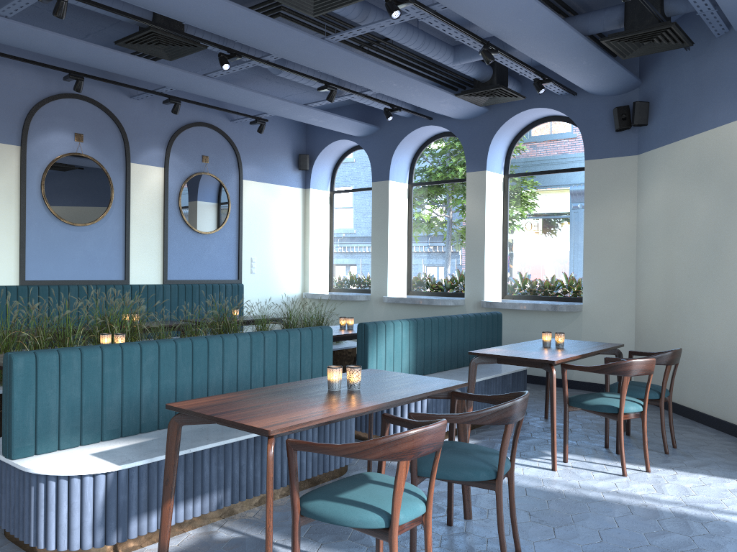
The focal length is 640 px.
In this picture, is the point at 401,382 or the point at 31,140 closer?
the point at 401,382

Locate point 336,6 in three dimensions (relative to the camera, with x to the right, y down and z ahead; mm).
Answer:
(-246, -2071, 4903)

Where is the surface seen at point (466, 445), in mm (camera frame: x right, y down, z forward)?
(493, 855, 3205)

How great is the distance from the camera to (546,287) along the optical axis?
325 inches

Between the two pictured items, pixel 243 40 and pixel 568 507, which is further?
pixel 243 40

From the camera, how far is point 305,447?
93.9 inches

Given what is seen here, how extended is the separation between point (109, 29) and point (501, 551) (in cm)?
646

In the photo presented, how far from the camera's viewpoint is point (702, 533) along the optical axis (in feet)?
11.0

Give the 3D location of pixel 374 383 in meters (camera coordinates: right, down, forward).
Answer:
(0.03, 0.58, 3.43)

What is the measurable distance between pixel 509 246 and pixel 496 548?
230 inches

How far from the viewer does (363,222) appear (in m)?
10.2

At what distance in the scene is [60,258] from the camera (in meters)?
7.36

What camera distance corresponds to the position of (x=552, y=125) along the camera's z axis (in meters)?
8.21

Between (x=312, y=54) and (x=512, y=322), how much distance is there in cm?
408

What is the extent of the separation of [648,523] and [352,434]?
72.0 inches

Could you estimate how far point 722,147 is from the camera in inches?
221

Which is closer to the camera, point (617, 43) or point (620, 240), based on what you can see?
point (617, 43)

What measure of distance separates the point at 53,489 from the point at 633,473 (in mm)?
3573

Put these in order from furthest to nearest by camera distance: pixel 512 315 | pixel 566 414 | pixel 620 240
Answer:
pixel 512 315 > pixel 620 240 > pixel 566 414

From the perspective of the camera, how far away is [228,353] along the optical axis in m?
3.93

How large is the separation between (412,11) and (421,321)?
8.47 ft

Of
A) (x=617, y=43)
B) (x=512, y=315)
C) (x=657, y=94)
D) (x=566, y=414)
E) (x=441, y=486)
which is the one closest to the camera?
(x=441, y=486)

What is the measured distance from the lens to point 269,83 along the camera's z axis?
868 centimetres
